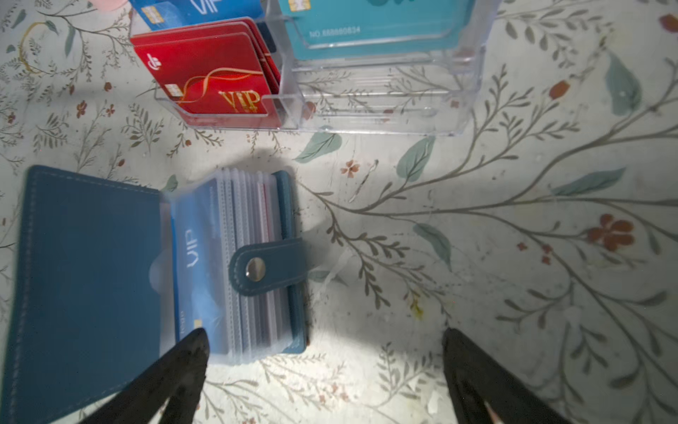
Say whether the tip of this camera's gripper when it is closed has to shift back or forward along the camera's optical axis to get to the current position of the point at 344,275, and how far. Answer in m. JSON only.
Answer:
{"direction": "forward", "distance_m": 0.046}

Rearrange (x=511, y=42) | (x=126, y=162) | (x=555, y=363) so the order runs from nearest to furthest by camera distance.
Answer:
(x=555, y=363), (x=511, y=42), (x=126, y=162)

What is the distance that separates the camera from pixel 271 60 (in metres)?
0.14

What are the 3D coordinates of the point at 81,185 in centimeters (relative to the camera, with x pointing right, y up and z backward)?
(-12.9, 1.1, -12.5)

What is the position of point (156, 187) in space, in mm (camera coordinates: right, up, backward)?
(-141, 15, -197)

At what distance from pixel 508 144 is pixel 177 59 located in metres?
0.20

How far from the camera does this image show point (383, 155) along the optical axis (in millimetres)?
143

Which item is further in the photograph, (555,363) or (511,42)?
(511,42)

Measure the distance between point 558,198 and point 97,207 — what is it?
0.24 meters

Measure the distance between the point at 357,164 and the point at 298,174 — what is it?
39mm

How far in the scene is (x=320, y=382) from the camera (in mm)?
136

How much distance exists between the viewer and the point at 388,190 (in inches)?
5.48

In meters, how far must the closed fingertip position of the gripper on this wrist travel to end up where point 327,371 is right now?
0.06

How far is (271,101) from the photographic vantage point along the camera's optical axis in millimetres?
143

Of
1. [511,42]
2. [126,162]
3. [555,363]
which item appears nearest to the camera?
[555,363]

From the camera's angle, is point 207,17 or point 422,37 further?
point 207,17

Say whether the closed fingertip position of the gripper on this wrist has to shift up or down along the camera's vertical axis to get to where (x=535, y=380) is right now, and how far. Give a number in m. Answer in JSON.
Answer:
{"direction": "down", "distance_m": 0.024}

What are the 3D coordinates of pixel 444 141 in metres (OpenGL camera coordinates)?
(0.066, 0.035, -0.134)

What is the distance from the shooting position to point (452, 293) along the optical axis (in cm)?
12.3

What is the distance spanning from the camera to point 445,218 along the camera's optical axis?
0.421 ft

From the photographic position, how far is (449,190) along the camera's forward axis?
5.10 inches

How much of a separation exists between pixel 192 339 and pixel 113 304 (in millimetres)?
77

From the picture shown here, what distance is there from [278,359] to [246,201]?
3.64 inches

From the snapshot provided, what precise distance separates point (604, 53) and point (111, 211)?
0.885 ft

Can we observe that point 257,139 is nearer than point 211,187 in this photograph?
No

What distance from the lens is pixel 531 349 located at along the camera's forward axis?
0.361ft

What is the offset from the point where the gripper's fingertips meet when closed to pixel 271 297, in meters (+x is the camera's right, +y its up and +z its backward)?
(-0.028, 0.005, -0.032)
